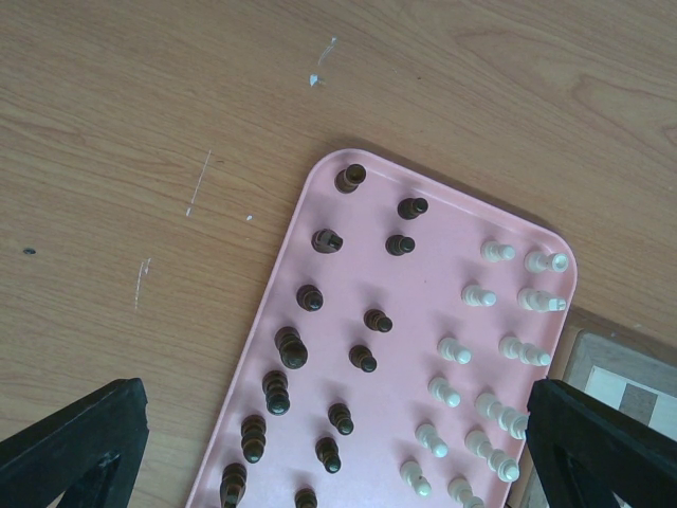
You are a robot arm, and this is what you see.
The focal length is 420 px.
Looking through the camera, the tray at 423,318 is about 30.5 centimetres away.
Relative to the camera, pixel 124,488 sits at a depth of 8.5 centimetres.
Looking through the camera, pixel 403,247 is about 27.8 centimetres away.
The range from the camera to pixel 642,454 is 6.1 centimetres.
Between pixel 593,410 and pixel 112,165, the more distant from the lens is pixel 112,165.
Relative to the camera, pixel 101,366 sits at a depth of 26.6 centimetres.
